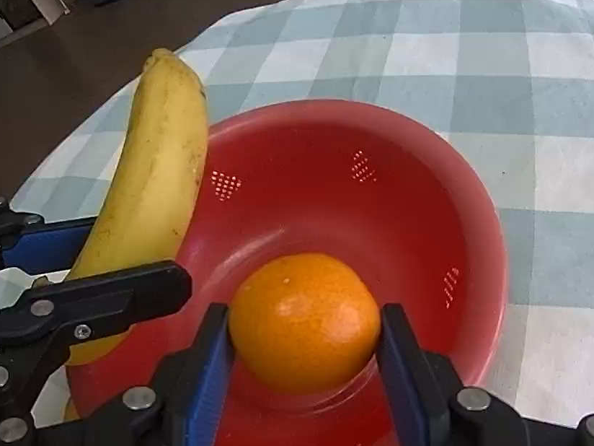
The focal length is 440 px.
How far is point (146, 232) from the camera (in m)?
0.133
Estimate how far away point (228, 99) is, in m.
0.336
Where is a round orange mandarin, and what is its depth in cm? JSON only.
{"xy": [306, 323], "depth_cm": 9.3}
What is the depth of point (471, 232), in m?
0.146
